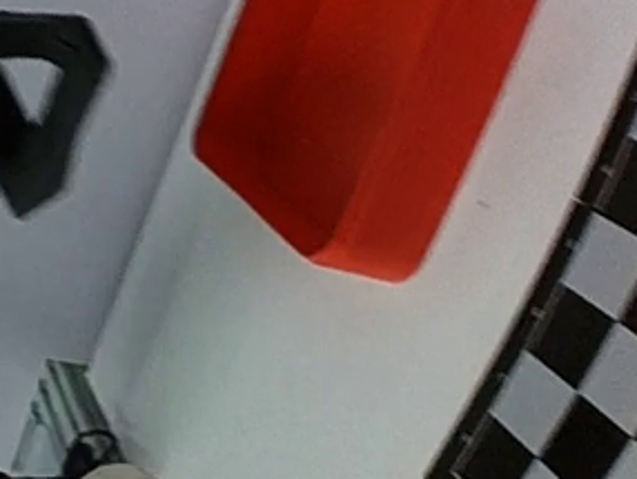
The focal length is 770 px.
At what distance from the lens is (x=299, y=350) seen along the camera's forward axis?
18.02 inches

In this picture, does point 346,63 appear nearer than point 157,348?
Yes

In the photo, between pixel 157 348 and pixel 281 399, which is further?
pixel 157 348

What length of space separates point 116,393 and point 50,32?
528 mm

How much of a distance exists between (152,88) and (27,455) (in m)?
0.381

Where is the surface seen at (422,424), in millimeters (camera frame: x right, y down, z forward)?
(52, 90, 369)

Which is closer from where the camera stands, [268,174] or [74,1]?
[268,174]

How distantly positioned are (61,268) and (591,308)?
0.502m

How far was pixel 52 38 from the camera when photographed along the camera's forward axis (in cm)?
16.6

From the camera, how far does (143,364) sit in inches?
24.35

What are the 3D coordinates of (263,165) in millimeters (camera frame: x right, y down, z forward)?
(-37, -50, 517)

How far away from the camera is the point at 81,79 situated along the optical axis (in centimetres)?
16.9

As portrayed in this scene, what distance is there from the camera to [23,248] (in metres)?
0.636

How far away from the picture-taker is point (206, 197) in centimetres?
59.1

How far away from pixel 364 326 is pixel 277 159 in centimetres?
14.9

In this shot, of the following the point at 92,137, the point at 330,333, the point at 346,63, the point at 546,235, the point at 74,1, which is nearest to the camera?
the point at 546,235

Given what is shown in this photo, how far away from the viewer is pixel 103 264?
26.90 inches

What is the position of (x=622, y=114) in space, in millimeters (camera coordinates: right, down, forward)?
(126, -50, 297)

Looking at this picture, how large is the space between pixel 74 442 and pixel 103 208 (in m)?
0.210

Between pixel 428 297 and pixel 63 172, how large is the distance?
0.230 metres

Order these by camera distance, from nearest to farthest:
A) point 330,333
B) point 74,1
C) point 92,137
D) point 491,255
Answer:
point 491,255 < point 330,333 < point 74,1 < point 92,137

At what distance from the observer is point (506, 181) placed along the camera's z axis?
360mm

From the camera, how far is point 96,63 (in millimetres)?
166
